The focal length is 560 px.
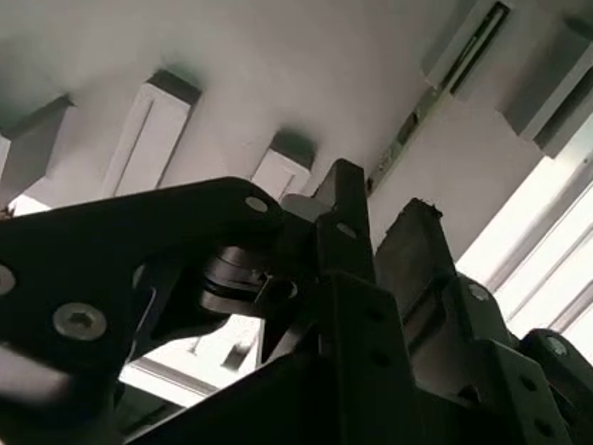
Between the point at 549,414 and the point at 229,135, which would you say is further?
the point at 229,135

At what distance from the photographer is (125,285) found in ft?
0.263

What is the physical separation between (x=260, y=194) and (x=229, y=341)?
170 millimetres

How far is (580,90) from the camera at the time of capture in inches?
6.77

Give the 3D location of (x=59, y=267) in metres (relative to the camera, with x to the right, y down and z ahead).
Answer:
(-0.032, 0.006, 0.078)

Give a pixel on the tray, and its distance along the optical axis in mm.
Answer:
(313, 16), 188 mm

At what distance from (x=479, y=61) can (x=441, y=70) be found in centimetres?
1.2

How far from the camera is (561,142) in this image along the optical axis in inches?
7.01

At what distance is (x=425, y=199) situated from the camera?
21.5cm

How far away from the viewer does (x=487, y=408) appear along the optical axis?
0.084 metres

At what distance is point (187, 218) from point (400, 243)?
64mm

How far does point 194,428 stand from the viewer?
0.067 m

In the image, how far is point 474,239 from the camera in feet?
0.733

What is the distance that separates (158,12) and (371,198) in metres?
0.099

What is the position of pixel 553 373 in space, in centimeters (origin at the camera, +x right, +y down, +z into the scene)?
(5.1, 3.0, 10.7)

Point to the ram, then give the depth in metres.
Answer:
(405, 130), 0.200 metres

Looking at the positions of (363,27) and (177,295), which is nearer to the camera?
(177,295)

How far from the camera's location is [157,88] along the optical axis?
0.196m

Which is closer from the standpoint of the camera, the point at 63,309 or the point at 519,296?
the point at 63,309
